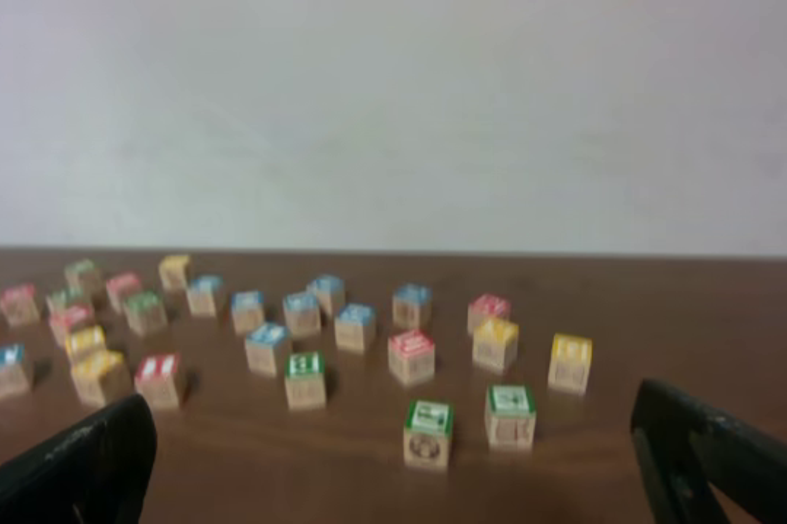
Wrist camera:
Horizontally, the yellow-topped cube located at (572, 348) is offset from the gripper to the right.
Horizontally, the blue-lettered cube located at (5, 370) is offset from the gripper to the left.
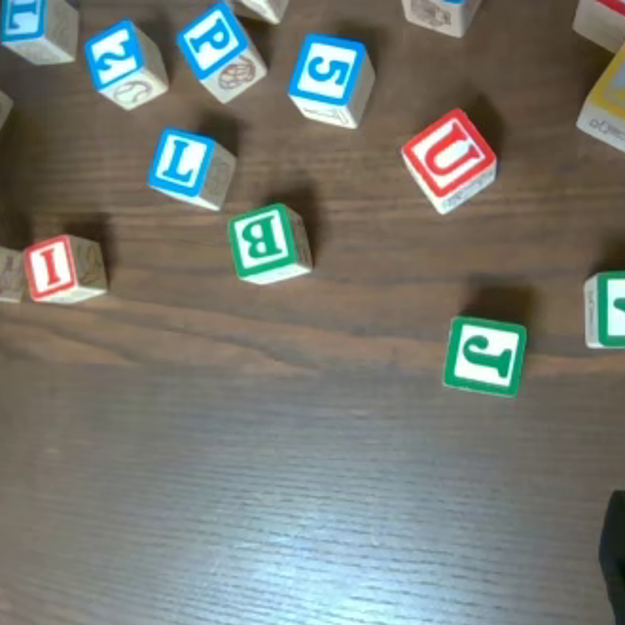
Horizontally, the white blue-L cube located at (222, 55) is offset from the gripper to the left.
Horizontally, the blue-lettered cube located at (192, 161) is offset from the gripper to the left.
